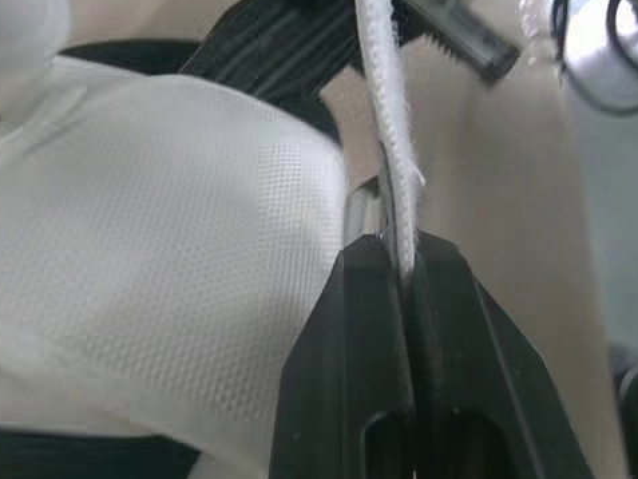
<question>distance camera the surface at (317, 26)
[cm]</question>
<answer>about 14.4 centimetres</answer>
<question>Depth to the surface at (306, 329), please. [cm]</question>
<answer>about 6.7 centimetres</answer>
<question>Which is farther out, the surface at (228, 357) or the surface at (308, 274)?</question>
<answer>the surface at (308, 274)</answer>
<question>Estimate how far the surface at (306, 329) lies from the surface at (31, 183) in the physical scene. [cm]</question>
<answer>about 6.4 centimetres</answer>
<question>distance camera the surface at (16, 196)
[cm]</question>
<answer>about 9.6 centimetres</answer>
